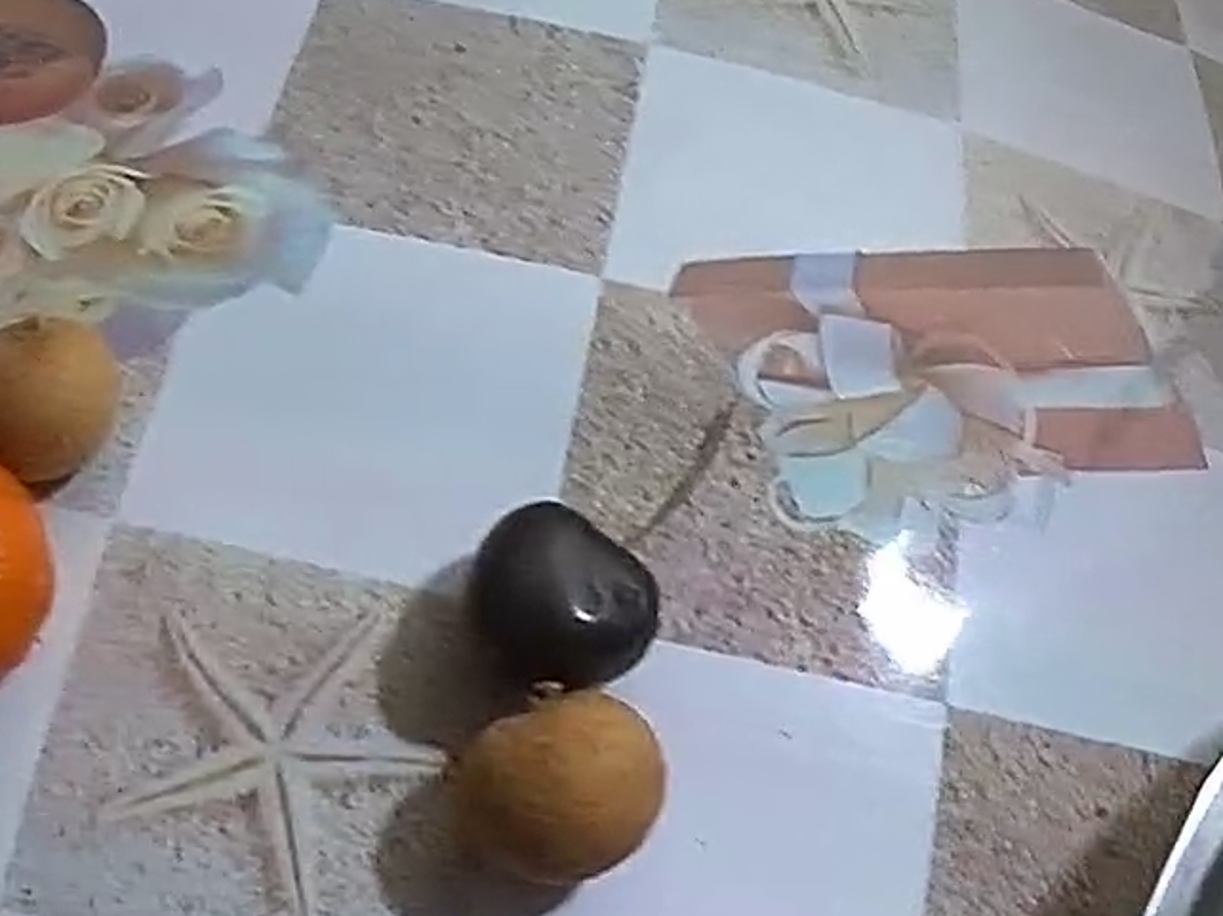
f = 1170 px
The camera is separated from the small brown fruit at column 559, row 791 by 6 inches.
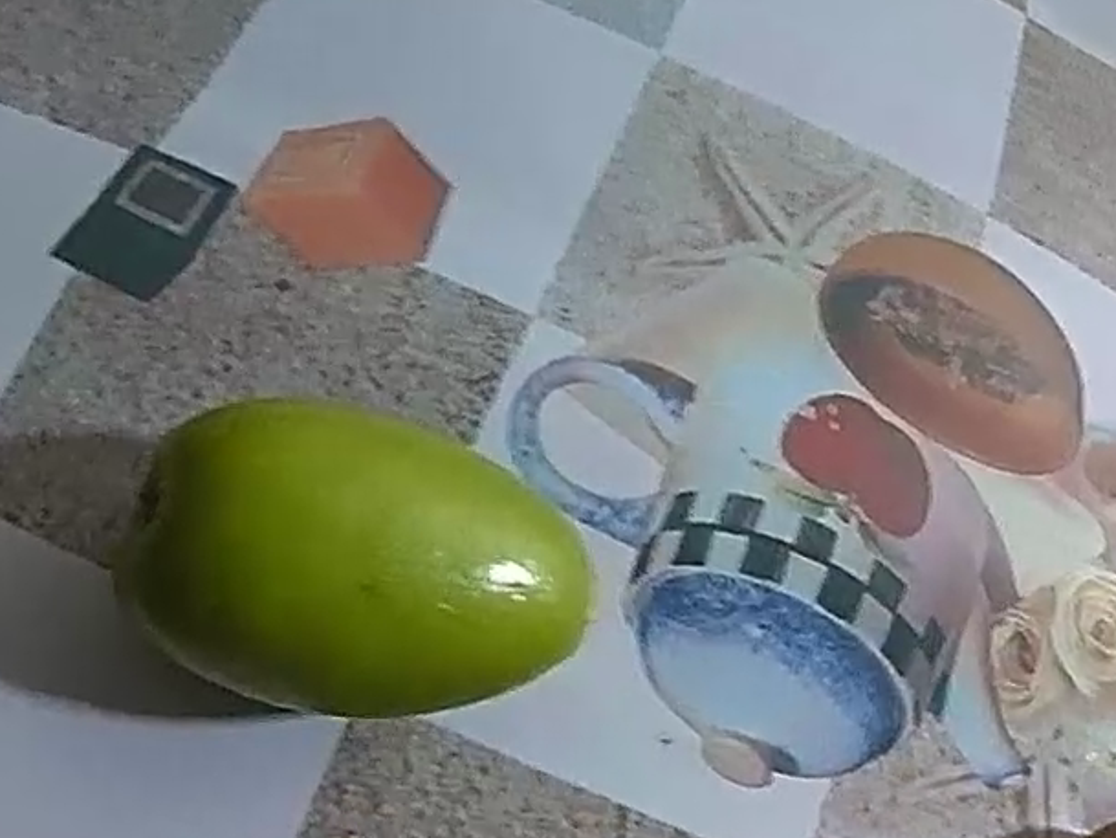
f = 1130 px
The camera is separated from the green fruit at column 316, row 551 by 5 inches.
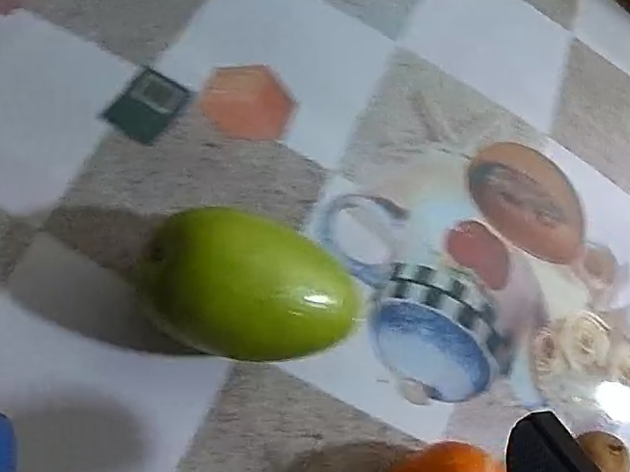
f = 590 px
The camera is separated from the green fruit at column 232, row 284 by 5 inches.
